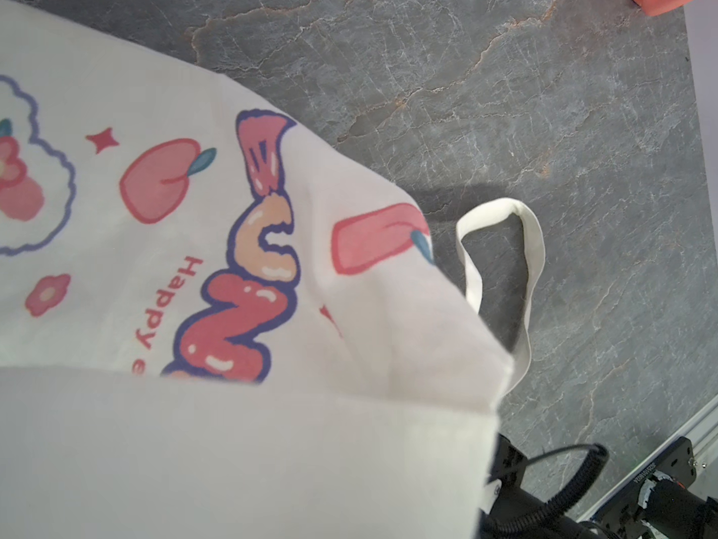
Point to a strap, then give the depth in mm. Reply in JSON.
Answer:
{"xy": [533, 250], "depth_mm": 362}

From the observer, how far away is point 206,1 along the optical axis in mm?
270

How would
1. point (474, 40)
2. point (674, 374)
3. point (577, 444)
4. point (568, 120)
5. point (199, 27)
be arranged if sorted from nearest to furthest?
point (199, 27) < point (474, 40) < point (568, 120) < point (577, 444) < point (674, 374)

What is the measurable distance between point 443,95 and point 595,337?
33.3cm

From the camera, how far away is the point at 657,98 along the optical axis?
39.9 centimetres

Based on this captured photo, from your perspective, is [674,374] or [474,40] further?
[674,374]

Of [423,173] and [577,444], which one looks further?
[577,444]

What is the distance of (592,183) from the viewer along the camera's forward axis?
1.245 feet

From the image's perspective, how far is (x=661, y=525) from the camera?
0.39 m

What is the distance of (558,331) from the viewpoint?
0.38 meters

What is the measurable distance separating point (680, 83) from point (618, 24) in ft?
0.46

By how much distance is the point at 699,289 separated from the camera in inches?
17.64

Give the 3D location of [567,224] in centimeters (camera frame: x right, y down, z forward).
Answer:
(25.0, -5.1, 37.3)

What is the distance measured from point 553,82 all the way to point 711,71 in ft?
0.94

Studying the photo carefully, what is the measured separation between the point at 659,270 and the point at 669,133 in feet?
0.59

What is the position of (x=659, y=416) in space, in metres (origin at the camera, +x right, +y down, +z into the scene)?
(0.434, 0.200, 0.440)

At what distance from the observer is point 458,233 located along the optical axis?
335 mm

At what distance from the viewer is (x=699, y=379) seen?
0.46 meters
